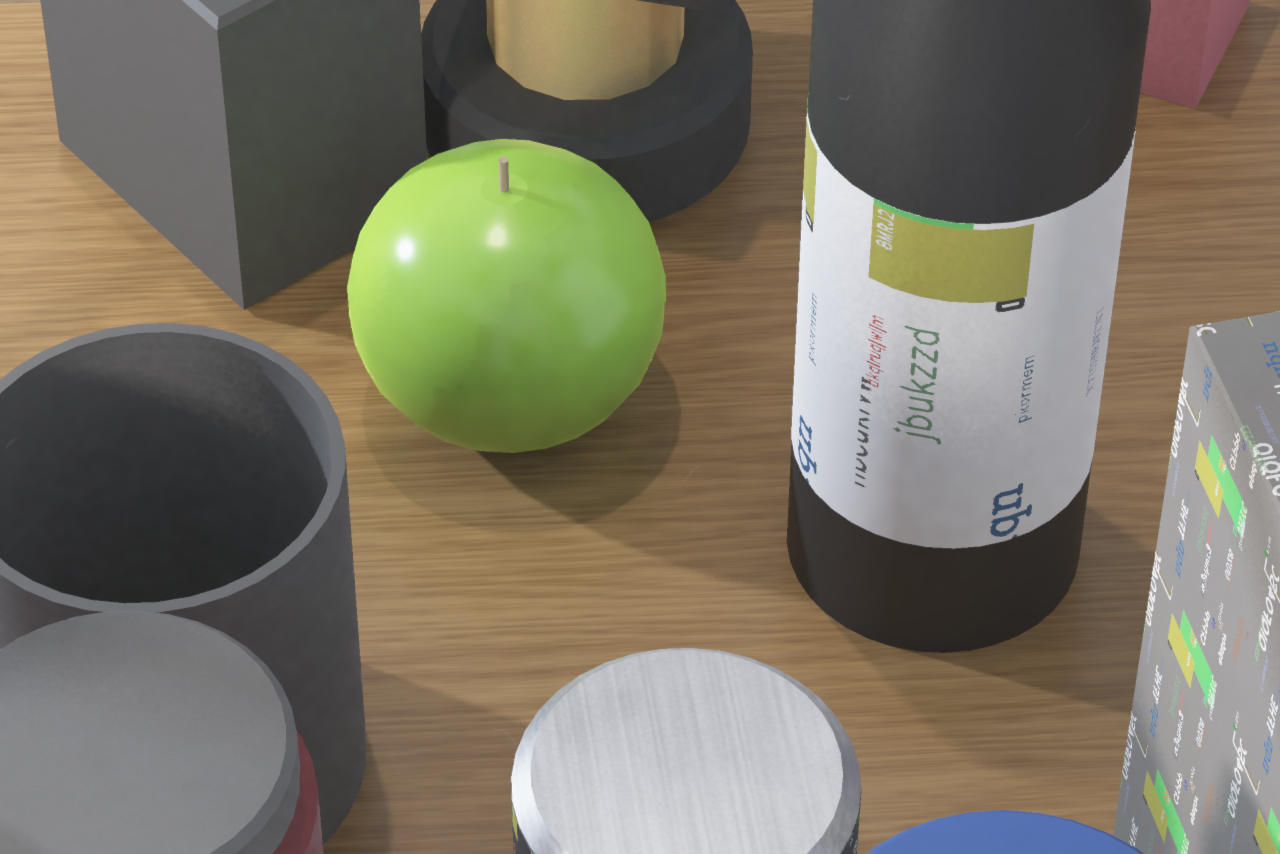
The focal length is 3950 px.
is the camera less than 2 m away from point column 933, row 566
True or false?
True

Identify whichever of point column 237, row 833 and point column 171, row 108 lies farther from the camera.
point column 171, row 108

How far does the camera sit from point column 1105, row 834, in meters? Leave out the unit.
0.786

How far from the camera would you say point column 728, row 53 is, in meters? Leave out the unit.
1.102

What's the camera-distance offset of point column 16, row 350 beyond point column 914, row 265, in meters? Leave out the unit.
0.168

